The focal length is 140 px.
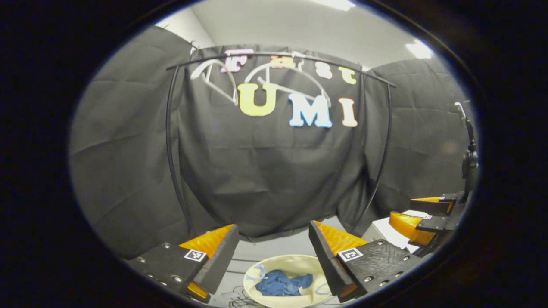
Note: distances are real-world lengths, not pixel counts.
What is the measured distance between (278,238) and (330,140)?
1.126 meters

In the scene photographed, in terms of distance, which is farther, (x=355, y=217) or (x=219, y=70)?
(x=355, y=217)

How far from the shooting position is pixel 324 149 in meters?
1.032

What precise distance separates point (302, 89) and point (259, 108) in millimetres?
403

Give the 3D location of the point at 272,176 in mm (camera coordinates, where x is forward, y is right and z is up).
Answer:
(1017, -11, -192)

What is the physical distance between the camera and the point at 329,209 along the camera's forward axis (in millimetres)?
1214

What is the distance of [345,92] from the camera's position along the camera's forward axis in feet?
3.166

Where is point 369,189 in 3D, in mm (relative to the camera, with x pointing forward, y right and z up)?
(1014, 890, -365)

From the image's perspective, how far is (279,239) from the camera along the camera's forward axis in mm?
1082

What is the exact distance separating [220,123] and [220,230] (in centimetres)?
96.4

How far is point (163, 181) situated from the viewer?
2.387ft

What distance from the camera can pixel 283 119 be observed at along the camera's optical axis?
100.7 cm

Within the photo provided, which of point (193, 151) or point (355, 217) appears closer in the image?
point (193, 151)

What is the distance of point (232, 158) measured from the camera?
0.979 metres

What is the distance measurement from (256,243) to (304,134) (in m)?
1.193

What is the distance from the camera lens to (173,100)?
781mm

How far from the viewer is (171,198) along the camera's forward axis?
2.514 ft

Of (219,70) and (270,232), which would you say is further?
(270,232)

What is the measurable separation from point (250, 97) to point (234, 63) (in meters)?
0.413

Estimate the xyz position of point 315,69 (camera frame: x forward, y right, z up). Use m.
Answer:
(0.971, 0.367, 0.859)

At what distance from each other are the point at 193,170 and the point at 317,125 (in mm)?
1054
